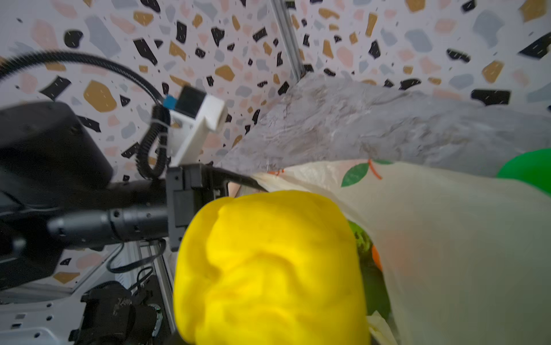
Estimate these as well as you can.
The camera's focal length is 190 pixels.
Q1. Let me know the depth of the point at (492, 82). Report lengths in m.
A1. Maybe 0.370m.

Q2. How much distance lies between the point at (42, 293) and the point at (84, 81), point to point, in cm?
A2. Around 55.6cm.

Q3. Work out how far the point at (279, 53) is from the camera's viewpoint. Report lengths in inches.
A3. It's roughly 26.7in from the lens.

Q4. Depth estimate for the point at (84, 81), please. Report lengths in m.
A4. About 0.430m from the camera.

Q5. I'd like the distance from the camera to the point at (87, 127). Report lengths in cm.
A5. Roughly 46.4cm.

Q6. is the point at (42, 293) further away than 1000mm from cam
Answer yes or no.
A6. No.

